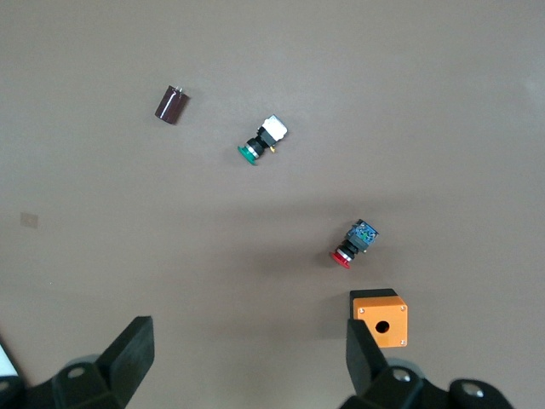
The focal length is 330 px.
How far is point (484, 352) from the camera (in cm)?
57.9
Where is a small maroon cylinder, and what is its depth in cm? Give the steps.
Pixel: (173, 102)
Edges: (164, 120), (179, 89)
Size in the image = √((179 − 164)² + (120 − 89)²) = 34 px
Real size ≈ 5.1 cm
Distance from the camera = focal length × real size / size in the image = 330 × 5.1 / 34 = 49.5 cm
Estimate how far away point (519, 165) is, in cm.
52.4
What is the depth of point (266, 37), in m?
0.500
